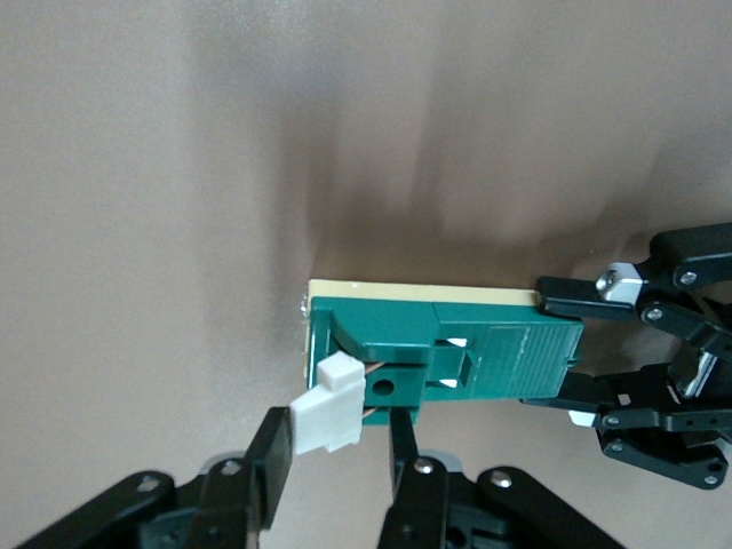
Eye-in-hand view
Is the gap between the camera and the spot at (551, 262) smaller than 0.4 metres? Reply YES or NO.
YES

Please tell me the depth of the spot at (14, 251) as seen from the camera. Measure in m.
0.179 metres

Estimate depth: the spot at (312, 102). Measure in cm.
16.7 centimetres

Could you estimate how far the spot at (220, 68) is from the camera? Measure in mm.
159 millimetres

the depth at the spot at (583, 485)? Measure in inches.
10.9 inches

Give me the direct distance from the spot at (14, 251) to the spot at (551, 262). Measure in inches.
9.2 inches

